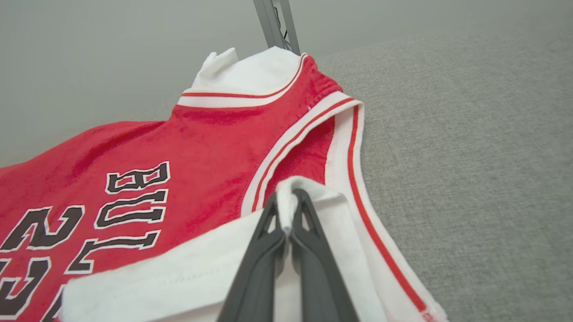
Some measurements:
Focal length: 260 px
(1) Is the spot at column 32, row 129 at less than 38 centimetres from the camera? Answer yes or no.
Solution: No
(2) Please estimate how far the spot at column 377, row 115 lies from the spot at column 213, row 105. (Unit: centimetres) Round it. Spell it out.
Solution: Fourteen centimetres
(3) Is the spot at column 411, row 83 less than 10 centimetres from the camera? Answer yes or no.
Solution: No
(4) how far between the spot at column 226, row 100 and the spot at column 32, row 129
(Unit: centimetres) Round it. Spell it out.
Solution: Ninety-one centimetres
